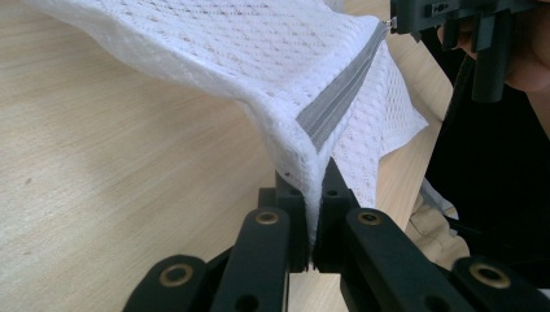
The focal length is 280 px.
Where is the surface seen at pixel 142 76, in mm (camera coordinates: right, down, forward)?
(-70, -42, 148)

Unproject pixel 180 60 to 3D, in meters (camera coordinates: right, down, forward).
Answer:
(-0.036, -0.037, 0.108)

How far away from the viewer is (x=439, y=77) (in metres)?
0.50

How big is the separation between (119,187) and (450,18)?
9.40 inches

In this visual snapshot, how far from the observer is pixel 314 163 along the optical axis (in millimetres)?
88

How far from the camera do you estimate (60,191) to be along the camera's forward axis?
108 millimetres

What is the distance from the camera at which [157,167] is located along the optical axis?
13.5 cm

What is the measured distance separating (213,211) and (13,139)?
0.277ft

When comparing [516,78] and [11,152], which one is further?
[516,78]

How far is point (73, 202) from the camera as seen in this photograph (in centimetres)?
11.0

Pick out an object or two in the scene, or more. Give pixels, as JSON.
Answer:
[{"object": "mesh bag", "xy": [260, 52]}]

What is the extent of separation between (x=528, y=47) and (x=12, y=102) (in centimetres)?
33.9

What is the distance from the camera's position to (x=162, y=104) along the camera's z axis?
0.489 feet

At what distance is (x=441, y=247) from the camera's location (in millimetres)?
345

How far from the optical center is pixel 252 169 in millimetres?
169

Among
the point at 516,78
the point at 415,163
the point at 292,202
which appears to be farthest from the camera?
the point at 415,163

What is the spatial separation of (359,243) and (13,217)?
0.379 feet

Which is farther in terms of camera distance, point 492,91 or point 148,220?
point 492,91
